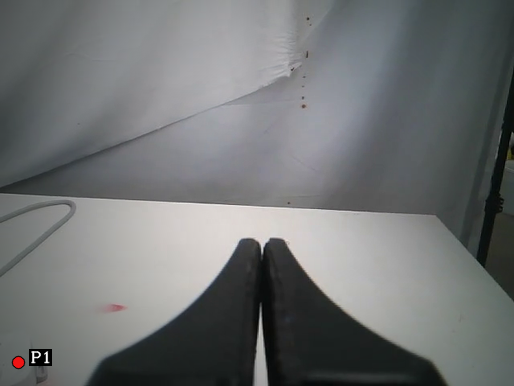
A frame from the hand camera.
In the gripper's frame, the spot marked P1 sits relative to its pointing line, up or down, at 18.5 cm down.
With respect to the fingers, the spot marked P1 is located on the left.
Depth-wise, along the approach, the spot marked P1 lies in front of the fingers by 15.5 cm.
